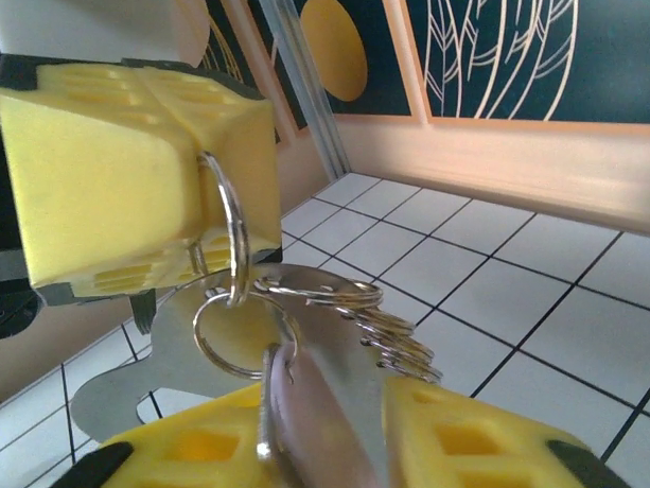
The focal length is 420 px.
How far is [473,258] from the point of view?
508 mm

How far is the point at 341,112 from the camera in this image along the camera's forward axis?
794mm

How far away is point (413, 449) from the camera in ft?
0.205

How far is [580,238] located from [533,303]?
11.4 cm

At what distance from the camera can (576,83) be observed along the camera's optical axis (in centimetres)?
43.4

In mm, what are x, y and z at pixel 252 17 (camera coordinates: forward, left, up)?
(726, 125, 394)

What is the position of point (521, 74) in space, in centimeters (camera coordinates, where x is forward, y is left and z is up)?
(47.7, -22.6, 19.4)

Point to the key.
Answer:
(318, 411)

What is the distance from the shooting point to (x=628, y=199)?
1.500 ft

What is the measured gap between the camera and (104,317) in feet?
2.276

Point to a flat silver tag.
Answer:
(127, 395)

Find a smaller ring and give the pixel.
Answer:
(217,352)

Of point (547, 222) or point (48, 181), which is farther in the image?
point (547, 222)

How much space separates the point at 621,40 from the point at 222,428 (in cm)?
48.1

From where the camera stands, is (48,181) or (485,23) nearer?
(48,181)

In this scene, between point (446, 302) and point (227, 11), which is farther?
point (227, 11)

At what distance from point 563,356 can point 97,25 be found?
400mm

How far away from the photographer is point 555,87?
17.91 inches

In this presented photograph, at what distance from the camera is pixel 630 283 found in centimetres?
39.7

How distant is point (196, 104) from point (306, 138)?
0.788 meters
